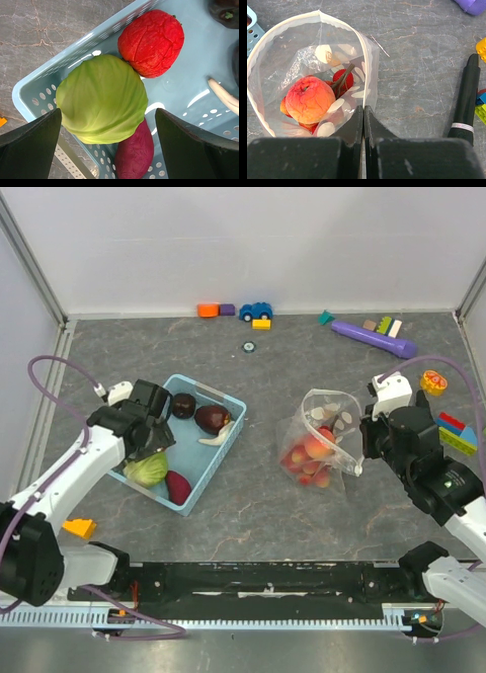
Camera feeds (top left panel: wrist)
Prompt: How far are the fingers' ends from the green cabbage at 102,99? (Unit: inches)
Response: 0.6in

